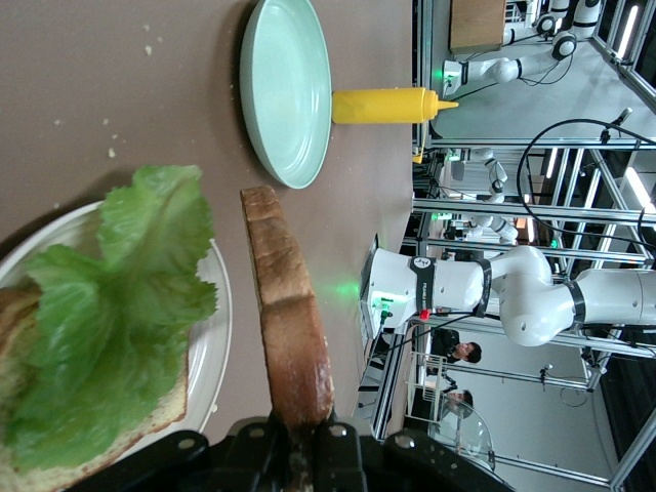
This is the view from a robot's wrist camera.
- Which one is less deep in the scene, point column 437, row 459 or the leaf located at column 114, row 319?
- Point column 437, row 459
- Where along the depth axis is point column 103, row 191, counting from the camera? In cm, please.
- 23.9 cm
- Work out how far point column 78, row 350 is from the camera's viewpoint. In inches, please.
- 8.1 in
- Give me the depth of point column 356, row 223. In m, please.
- 0.806 m
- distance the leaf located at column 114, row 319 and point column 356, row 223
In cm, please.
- 61.5 cm
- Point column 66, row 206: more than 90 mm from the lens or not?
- Yes
